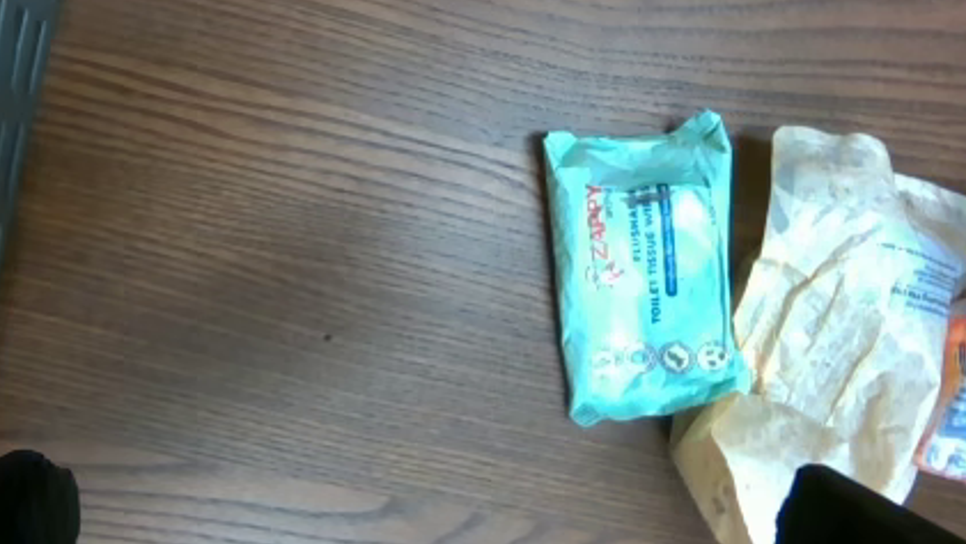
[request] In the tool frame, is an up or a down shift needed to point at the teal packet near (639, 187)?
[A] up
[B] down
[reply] B
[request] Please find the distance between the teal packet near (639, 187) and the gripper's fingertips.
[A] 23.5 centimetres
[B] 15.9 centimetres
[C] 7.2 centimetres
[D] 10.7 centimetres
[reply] A
